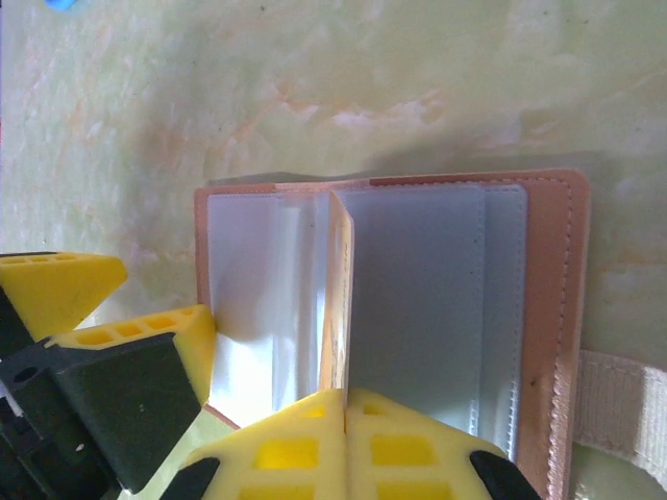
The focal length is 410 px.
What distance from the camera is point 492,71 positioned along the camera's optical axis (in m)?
0.107

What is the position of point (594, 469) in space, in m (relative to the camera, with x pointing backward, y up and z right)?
(-0.092, -0.050, 0.059)

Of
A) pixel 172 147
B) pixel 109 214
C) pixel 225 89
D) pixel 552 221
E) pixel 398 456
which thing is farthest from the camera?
pixel 109 214

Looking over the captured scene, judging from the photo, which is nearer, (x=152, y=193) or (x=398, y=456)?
(x=398, y=456)

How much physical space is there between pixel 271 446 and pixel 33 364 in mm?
95

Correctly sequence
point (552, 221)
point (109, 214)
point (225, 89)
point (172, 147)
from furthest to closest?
point (109, 214), point (172, 147), point (225, 89), point (552, 221)

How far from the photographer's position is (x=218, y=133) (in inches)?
7.40

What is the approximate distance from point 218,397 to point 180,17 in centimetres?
19.3

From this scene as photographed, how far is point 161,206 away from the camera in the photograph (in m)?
0.224

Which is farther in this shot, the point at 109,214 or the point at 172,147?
the point at 109,214

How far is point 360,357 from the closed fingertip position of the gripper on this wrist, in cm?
3.4

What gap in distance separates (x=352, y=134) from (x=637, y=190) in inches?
3.24

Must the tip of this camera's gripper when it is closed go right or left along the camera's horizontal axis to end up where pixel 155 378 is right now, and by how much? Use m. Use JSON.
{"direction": "left", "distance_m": 0.064}

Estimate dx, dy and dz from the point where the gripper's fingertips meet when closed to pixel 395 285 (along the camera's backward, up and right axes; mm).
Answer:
(-25, 26, 15)

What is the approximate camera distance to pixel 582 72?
0.094m

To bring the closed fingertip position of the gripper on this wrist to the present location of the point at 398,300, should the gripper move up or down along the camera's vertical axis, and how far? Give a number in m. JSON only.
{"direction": "up", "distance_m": 0.022}

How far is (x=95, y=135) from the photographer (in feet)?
0.937

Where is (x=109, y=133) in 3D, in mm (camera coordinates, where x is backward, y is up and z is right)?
(-269, 78, -152)

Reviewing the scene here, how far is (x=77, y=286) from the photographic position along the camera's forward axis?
226 mm

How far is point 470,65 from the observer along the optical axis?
11.1 centimetres

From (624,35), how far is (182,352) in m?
0.157

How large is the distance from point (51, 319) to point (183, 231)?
9.1cm

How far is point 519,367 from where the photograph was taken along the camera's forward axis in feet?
0.328

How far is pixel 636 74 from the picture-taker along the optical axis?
87 mm

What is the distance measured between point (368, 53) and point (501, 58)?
45mm

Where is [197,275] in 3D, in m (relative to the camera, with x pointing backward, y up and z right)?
(-0.199, -0.012, -0.068)

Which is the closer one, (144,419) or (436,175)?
(436,175)
